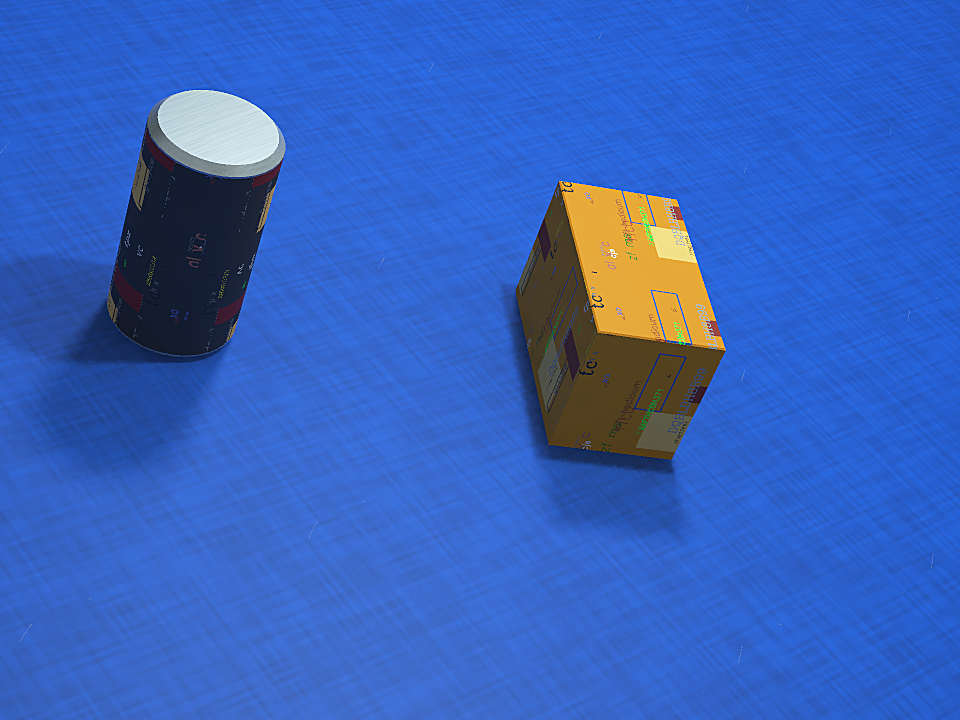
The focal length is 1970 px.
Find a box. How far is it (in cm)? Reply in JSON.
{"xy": [617, 322], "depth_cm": 97.4}
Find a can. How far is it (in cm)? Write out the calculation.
Position in the image: (194, 222)
Edges: (166, 355), (225, 93)
Size in the image = sqrt((225 - 166)^2 + (355 - 93)^2) = 269 px
Actual size: about 13.3 cm
Distance from the camera = focal length * actual size / size in the image = 1970 * 13.3 / 269 = 97.4 cm
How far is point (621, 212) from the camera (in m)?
1.047
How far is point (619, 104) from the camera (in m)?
1.286
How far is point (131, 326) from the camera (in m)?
0.971
